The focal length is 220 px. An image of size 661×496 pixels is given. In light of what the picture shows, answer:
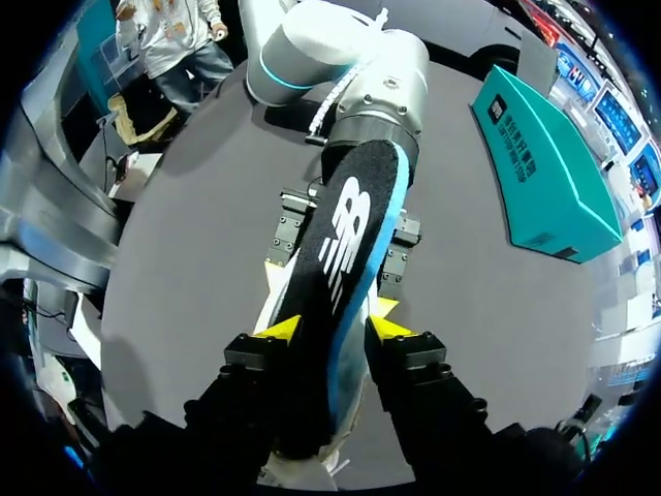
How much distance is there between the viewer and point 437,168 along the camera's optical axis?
0.297 m

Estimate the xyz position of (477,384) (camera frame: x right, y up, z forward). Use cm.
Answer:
(18.1, -18.2, 18.3)

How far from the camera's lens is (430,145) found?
0.316 meters

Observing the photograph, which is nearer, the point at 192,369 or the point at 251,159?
the point at 192,369

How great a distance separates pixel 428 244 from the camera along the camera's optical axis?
0.824 ft

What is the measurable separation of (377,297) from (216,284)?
179 millimetres

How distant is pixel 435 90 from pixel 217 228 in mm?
549

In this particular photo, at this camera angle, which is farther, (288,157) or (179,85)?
(179,85)

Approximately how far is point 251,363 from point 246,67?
648mm

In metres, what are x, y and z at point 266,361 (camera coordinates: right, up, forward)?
(-0.025, -0.047, 0.072)

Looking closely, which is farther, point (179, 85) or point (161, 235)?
point (179, 85)

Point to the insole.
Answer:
(342, 238)

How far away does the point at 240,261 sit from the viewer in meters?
0.236

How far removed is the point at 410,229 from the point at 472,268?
0.137 meters

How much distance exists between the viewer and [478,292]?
0.749 feet

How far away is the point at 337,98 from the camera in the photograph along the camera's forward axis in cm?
20.5

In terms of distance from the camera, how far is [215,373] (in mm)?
186

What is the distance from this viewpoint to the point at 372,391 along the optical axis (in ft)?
0.616
